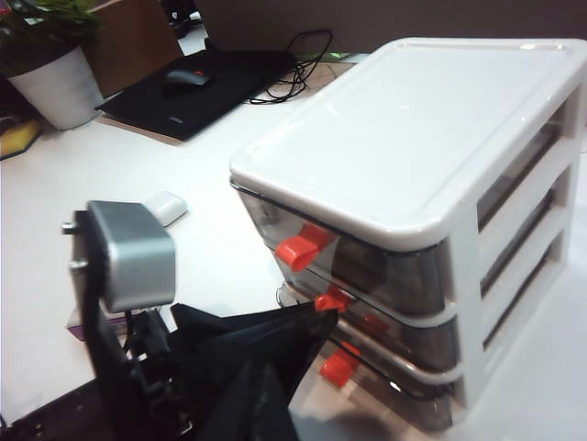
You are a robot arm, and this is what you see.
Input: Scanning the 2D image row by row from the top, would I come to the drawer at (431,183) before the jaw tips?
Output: Yes.
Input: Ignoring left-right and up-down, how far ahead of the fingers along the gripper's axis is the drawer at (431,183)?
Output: 3.6in ahead.
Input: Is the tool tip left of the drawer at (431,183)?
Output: yes
